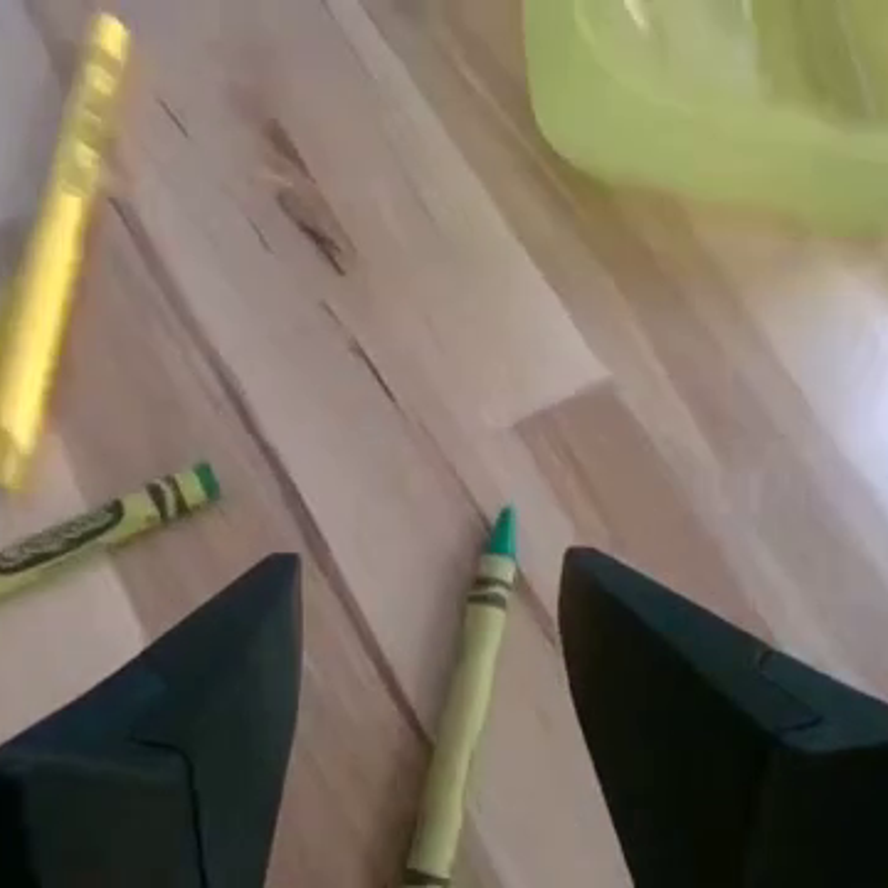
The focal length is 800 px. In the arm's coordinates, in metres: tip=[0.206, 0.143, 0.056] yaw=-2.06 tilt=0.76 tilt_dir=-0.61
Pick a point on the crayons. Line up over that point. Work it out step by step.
Crayons: at (467, 667)
Spot straight below the gripper: (363, 656)
Gap right in the picture ≈ 0.023 m
Gap up in the picture ≈ -0.003 m
Picture right, in the arm's axes = (cos(yaw), sin(yaw)) = (cos(-2.06), sin(-2.06)) = (-0.470, -0.883)
Picture up, in the arm's axes = (-sin(yaw), cos(yaw)) = (0.883, -0.470)
Move = gap right * picture right + gap up * picture up = 0.023 * (-0.470, -0.883) + (-0.003) * (0.883, -0.470) = (-0.013, -0.019) m
New position = tip + move = (0.206, 0.143) + (-0.013, -0.019) = (0.193, 0.124) m
Distance to move = sqrt((-0.013)^2 + (-0.019)^2) = 0.023 m
Lined up before moving (within 0.02 m)? 0.023 >= 0.02, so no
